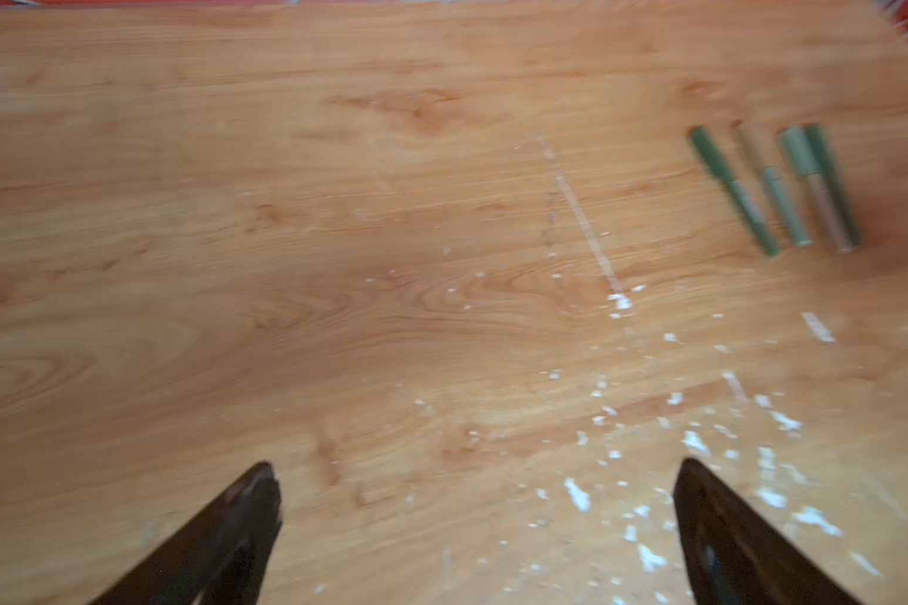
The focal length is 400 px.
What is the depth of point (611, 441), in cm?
28.1
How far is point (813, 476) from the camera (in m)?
0.287
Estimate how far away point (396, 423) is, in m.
0.270
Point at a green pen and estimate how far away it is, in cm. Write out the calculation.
Location: (703, 144)
Edges: (692, 128), (778, 253)
Apparent size = sqrt((778 - 692)^2 + (253 - 128)^2) = 152 px
True size ≈ 14.2 cm
Distance from the camera = focal length * true size / apparent size = 400 * 14.2 / 152 = 37.4 cm
